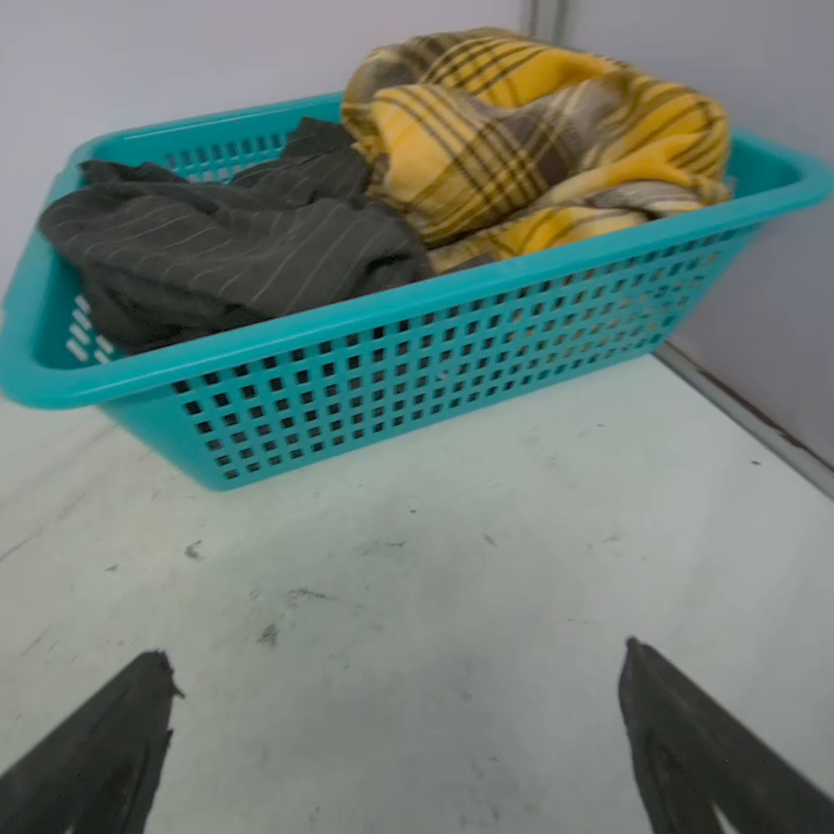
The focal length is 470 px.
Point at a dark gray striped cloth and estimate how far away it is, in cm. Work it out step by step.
Position in the image: (234, 245)
Edges: (72, 267), (364, 192)
Apparent size = √((364 - 72)² + (267 - 192)²) = 301 px
Actual size ≈ 15.2 cm
Depth = focal length · actual size / apparent size = 470 · 15.2 / 301 = 23.7 cm
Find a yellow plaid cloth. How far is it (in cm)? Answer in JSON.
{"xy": [538, 131], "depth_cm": 24.9}
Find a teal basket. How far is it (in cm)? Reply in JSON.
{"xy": [234, 347], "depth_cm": 15.7}
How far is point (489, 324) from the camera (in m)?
0.211
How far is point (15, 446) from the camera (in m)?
0.276
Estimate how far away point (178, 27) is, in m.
0.306
